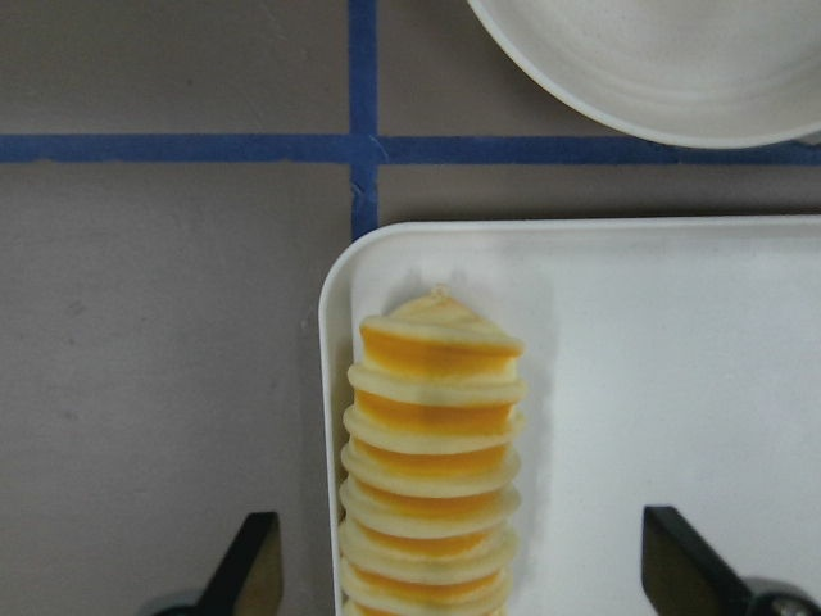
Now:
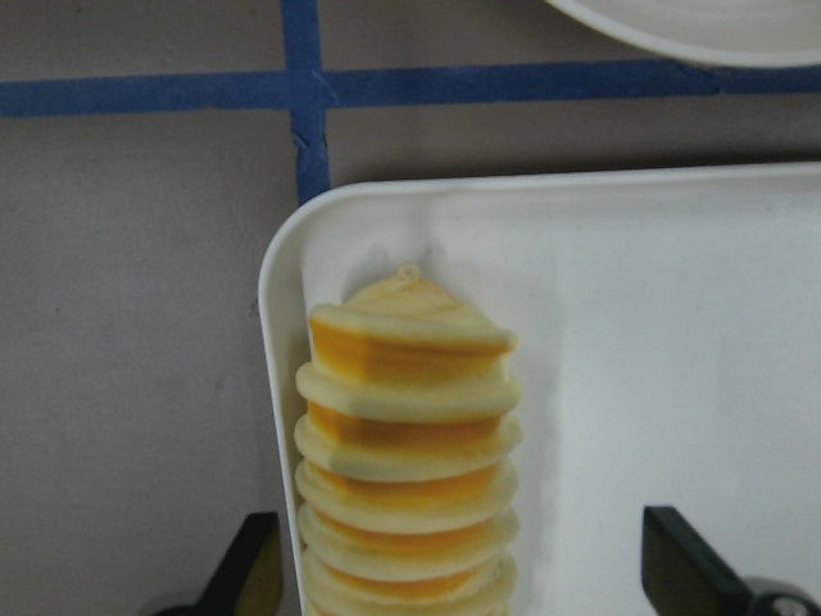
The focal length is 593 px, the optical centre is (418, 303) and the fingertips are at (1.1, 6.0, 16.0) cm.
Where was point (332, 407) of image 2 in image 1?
[382, 394]
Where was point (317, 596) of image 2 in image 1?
[356, 556]
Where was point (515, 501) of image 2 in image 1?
[518, 479]
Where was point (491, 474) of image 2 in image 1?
[502, 452]
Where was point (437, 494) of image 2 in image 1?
[461, 465]
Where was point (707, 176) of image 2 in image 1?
[669, 224]
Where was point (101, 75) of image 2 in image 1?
[203, 132]
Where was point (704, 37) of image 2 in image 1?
[667, 126]
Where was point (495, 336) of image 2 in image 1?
[509, 342]
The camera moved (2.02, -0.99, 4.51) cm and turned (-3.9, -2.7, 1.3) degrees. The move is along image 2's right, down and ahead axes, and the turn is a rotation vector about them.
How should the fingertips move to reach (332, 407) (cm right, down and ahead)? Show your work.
In image 1: (382, 394)
Lens distortion: small
Corrected for the turn = (382, 394) rotated by (3.9, 2.7, -1.3) degrees = (412, 353)
Disparity in x = 412 - 332 = 80 px
Pixels from centre = 412 - 418 = -6 px
Depth = (focal length * move right - pixels from centre * move ahead) / disparity = (593 * 2.02 - (-6) * 4.51) / 80 = (1197.86 - (-27.06)) / 80 = 1224.92 / 80 = 15.3 cm
Right of the camera = (x - centre x) * depth / focal length = (332 - 418) * 15.3 / 593 = -2.2 cm
Down from the camera = (y - centre y) * depth / focal length = (407 - 303) * 15.3 / 593 = 2.7 cm
From the fingertips = (right, down, depth) - fingertips = (-2.2, 2.7, 15.3) - (1.1, 6.0, 16.0) = (-3.3, -3.3, -0.7) cm
Between the fingers? no
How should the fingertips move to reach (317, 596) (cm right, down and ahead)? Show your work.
In image 1: (356, 556)
Lens distortion: small
Corrected for the turn = (356, 556) rotated by (3.9, 2.7, -1.3) degrees = (391, 510)
Disparity in y = 510 - 596 = -86 px
Pixels from centre = 510 - 303 = 207 px
Depth = (focal length * move down - pixels from centre * move ahead) / disparity = (593 * (-0.99) - 207 * 4.51) / (-86) = (-587.07 - 933.57) / (-86) = -1520.64 / (-86) = 17.7 cm
Right of the camera = (x - centre x) * depth / focal length = (317 - 418) * 17.7 / 593 = -3.0 cm
Down from the camera = (y - centre y) * depth / focal length = (596 - 303) * 17.7 / 593 = 8.7 cm
From the fingertips = (right, down, depth) - fingertips = (-3.0, 8.7, 17.7) - (1.1, 6.0, 16.0) = (-4.1, 2.7, 1.7) cm
Between the fingers? no
